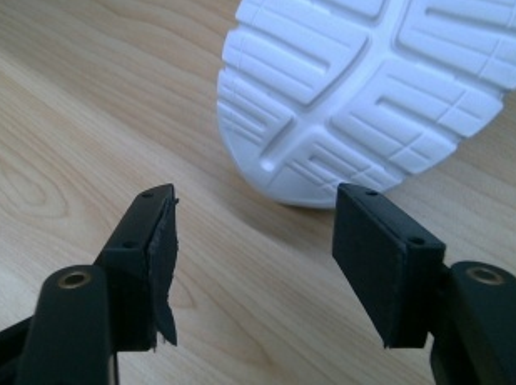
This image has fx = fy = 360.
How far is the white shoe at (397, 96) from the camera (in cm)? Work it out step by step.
True size ≈ 9.8 cm
Opposite edges: (217, 96), (503, 96)
Size in pixels = 503 - 217 = 286 px
Distance = focal length × true size / size in pixels = 360 × 9.8 / 286 = 12.3 cm
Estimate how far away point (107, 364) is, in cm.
4.9
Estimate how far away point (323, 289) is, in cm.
15.8
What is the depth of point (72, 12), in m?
0.22
